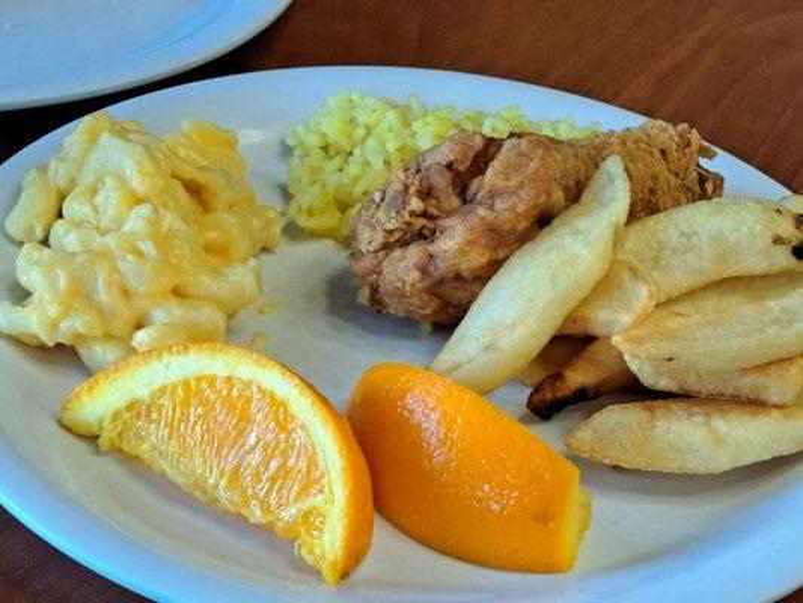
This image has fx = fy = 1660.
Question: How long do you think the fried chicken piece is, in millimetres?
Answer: 102

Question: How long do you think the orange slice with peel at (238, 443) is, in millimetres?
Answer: 72

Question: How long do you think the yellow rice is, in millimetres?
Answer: 99

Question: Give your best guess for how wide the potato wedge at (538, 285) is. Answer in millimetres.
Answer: 20

